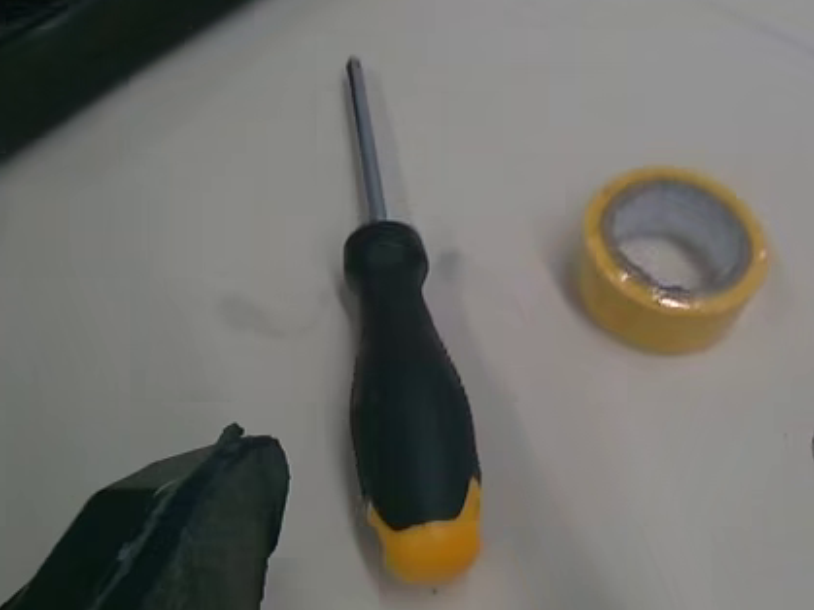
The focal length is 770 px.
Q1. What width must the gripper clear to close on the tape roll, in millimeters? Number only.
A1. 45

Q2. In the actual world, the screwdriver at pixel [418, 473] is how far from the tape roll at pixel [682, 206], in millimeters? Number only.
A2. 102

